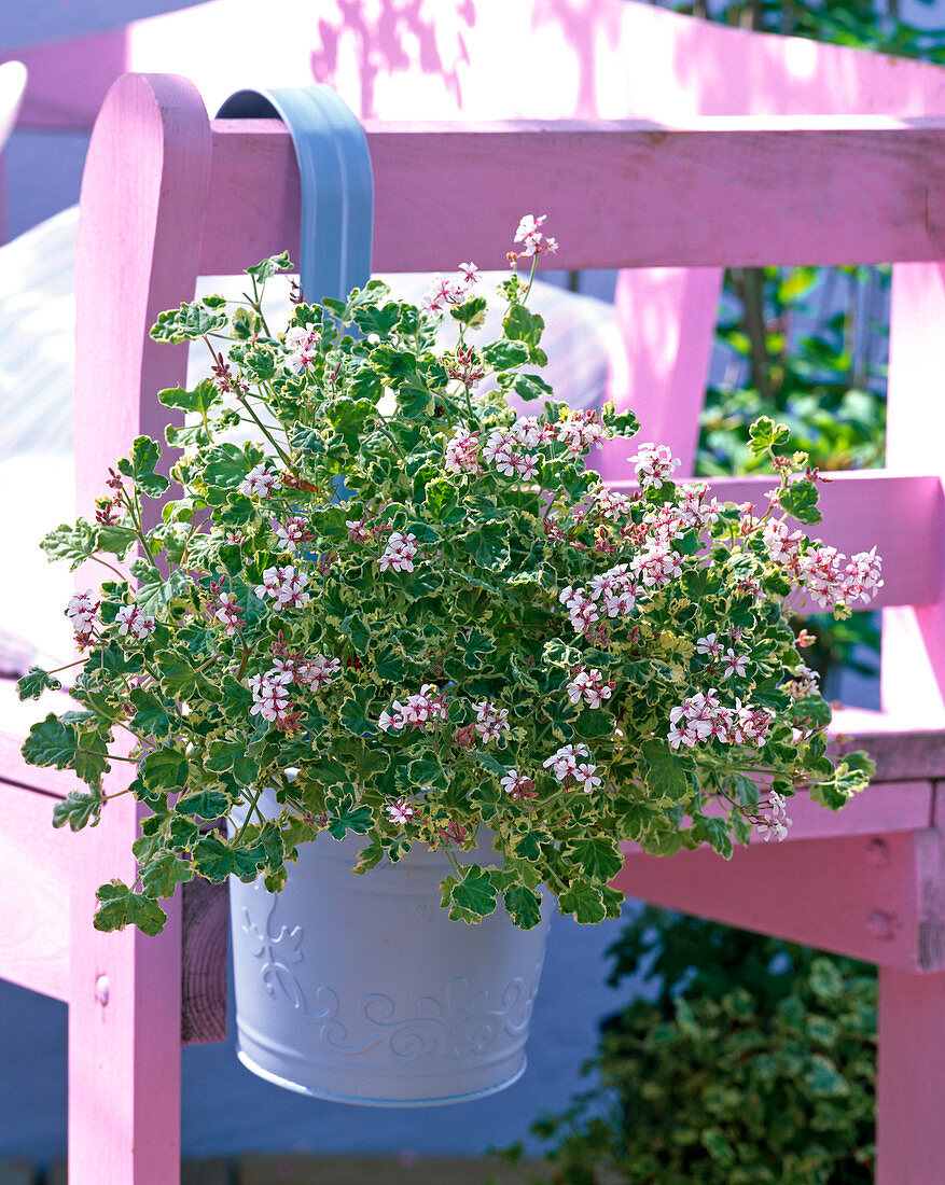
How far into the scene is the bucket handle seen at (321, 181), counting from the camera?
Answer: Approx. 133 cm
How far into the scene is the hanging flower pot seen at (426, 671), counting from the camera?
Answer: Approx. 121 cm
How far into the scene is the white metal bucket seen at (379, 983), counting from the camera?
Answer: Approx. 131 cm
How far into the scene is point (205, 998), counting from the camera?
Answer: Approx. 140 cm
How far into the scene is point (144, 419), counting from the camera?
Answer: Approx. 131 cm
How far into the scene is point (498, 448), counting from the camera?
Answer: Approx. 120 cm
